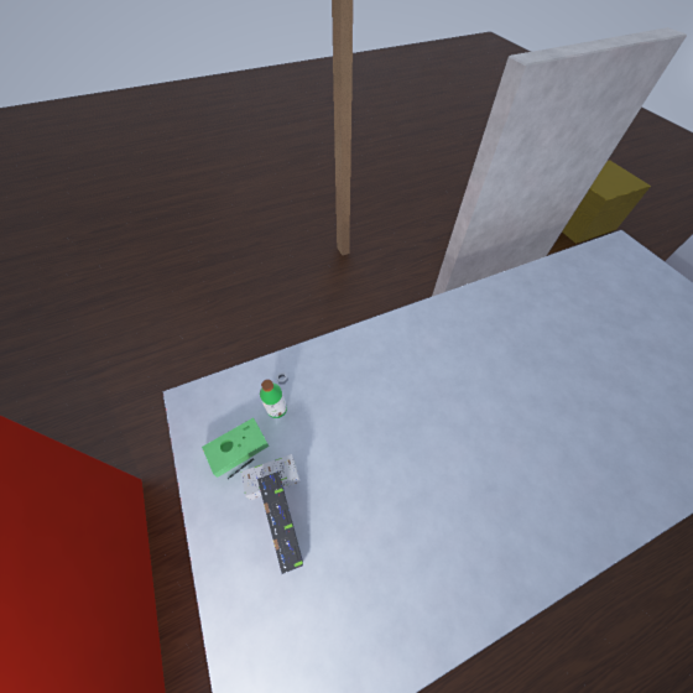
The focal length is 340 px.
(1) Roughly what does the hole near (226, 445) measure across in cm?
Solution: 3.5
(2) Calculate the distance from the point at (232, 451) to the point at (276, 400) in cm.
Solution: 18.1
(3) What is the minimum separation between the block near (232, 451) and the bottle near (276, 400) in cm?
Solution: 4.0
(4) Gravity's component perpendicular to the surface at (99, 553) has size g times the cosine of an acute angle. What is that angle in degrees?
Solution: 90
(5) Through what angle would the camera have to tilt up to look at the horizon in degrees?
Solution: 57
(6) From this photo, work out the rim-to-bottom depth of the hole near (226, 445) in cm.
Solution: 2.2
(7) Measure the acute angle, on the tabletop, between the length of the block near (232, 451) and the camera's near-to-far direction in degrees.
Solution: 56
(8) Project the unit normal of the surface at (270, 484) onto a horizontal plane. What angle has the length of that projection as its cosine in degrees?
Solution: 72
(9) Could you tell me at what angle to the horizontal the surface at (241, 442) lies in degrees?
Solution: 1
